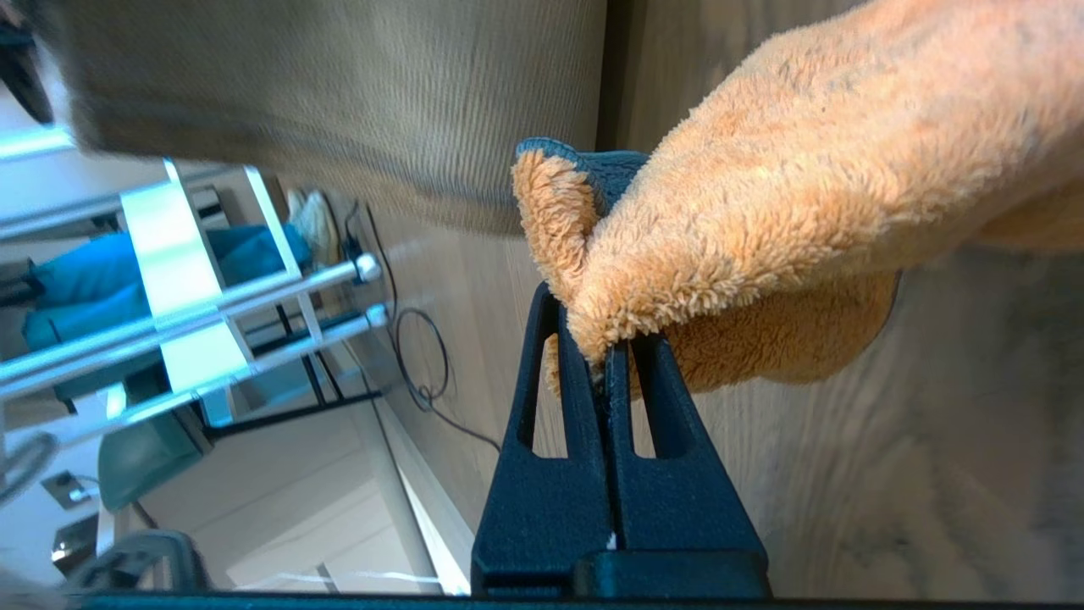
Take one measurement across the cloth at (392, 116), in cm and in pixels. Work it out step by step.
Real size ~ 24.1 cm
Opposite edges: (69, 116), (596, 116)
Apparent size = 596 - 69 = 527 px
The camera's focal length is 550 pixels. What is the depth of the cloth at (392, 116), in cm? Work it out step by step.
Distance from the camera = focal length * real size / apparent size = 550 * 24.1 / 527 = 25.2 cm
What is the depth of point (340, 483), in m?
2.302
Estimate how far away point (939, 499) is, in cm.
24.9
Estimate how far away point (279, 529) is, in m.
2.187
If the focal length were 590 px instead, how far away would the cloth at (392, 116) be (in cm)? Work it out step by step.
Distance from the camera = focal length * real size / apparent size = 590 * 24.1 / 527 = 27.0 cm
